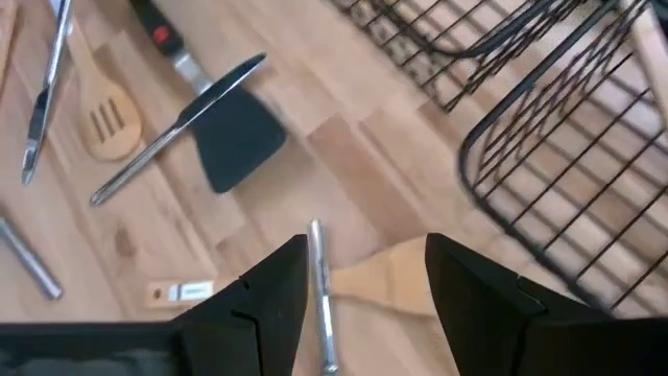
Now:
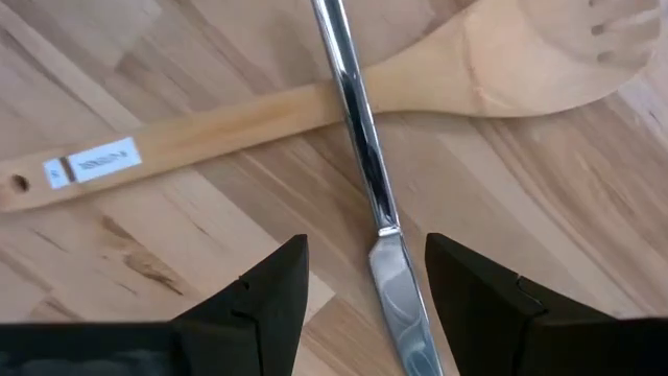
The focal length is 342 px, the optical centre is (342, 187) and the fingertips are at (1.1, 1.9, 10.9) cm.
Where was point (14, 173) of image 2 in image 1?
[157, 288]
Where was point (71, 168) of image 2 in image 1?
[180, 291]
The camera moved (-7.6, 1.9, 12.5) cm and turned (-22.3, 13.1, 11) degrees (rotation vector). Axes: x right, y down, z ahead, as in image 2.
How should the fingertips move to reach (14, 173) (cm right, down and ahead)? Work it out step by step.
In image 1: (157, 288)
Lens distortion: small
Without the rotation = (157, 288) rotated by (22.3, -13.1, -11) degrees = (69, 202)
Parallax in x = 69 − 14 = 55 px
Pixels from centre = 69 − 342 = -273 px
Depth = (focal length × move right − pixels from centre × move ahead) / parallax = (342 × (-7.6) − (-273) × 12.5) / 55 = (-2599.2 − (-3412.5)) / 55 = 813.3 / 55 = 14.8 cm
Right of the camera ≈ -14.4 cm
Down from the camera ≈ -0.6 cm
Offset = (right, down, depth) − fingertips = (-14.4, -0.6, 14.8) − (1.1, 1.9, 10.9) = (-15.5, -2.5, 3.9) cm
Between the fingers? no
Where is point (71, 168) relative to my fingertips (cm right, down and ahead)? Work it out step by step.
In image 1: (180, 291)
Lens distortion: small, but there's too little parallax to triangulate reliably
Estimated depth ≈ 14.3 cm
Right of the camera ≈ -11.5 cm
Down from the camera ≈ -0.8 cm
Offset = (right, down, depth) − fingertips = (-11.5, -0.8, 14.3) − (1.1, 1.9, 10.9) = (-12.6, -2.7, 3.4) cm
Between the fingers? no
